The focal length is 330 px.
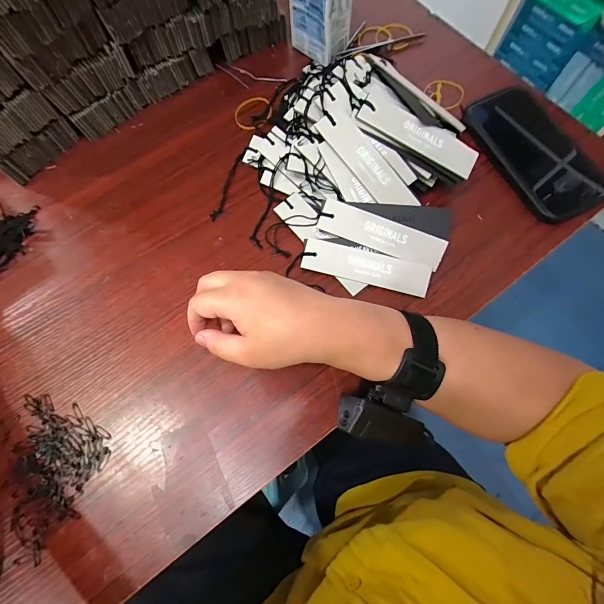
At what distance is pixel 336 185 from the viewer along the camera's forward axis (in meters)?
0.33

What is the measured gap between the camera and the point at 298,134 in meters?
0.34

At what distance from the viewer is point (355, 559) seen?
11.75 inches

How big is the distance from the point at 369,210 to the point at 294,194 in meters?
0.08

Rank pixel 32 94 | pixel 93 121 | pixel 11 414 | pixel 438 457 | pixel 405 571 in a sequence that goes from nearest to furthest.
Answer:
pixel 405 571 → pixel 11 414 → pixel 32 94 → pixel 93 121 → pixel 438 457

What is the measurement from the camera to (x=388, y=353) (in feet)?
0.78

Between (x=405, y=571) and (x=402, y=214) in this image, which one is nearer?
(x=405, y=571)

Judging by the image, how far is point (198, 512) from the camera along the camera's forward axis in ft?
0.90

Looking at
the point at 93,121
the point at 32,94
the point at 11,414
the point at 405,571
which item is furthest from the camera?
the point at 93,121

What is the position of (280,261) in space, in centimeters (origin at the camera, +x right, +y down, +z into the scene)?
(-2.3, -4.3, 34.1)

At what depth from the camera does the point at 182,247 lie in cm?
35.0

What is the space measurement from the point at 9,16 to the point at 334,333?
37.5cm

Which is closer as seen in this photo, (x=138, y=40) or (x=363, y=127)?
(x=363, y=127)

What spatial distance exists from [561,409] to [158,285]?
370 millimetres

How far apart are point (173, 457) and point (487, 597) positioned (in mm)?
247

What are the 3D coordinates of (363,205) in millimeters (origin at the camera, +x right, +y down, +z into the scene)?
(61, -97, 324)

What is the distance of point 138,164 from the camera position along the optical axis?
391 mm

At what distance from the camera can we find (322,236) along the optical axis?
1.110ft

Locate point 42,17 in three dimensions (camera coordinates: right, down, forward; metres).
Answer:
(-0.228, -0.250, 0.286)

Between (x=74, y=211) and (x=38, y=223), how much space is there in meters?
0.04

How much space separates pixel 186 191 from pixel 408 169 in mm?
244

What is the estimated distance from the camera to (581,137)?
0.37 metres
